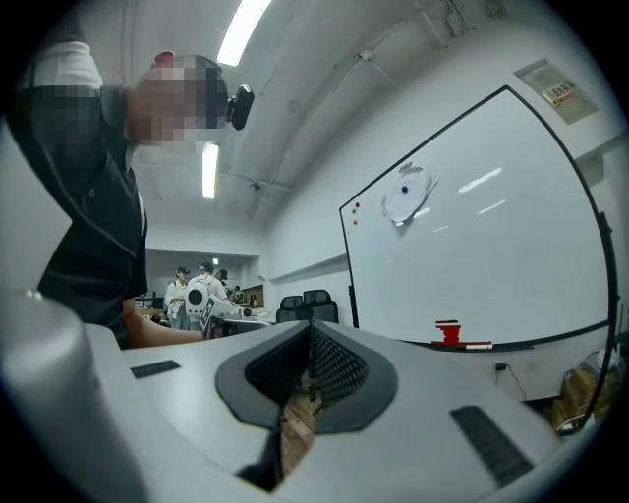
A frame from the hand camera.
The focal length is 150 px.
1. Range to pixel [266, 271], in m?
About 3.723 meters.
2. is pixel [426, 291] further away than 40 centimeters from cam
Yes.
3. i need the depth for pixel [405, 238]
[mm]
About 648 millimeters.
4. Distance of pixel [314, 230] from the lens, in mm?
About 2044 millimeters.
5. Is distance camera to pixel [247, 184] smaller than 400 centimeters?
Yes.
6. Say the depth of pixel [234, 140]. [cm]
About 172.0 centimeters.
